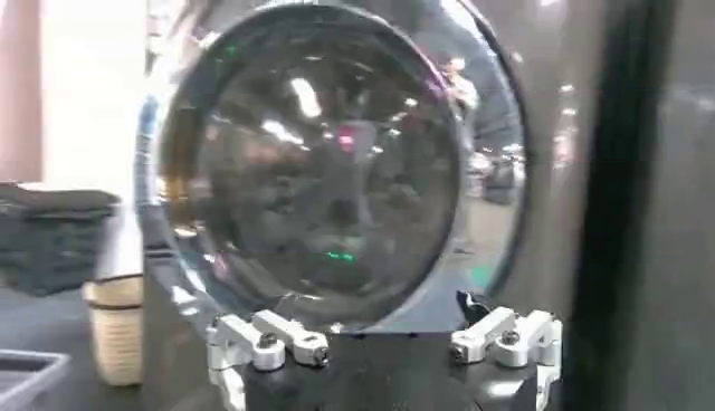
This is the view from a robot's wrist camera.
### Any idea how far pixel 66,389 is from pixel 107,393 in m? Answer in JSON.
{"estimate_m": 0.078}

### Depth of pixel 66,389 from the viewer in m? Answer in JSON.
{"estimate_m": 0.647}

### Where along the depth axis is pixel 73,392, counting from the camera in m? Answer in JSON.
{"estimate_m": 0.637}

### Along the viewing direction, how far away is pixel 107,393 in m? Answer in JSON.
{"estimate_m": 0.642}

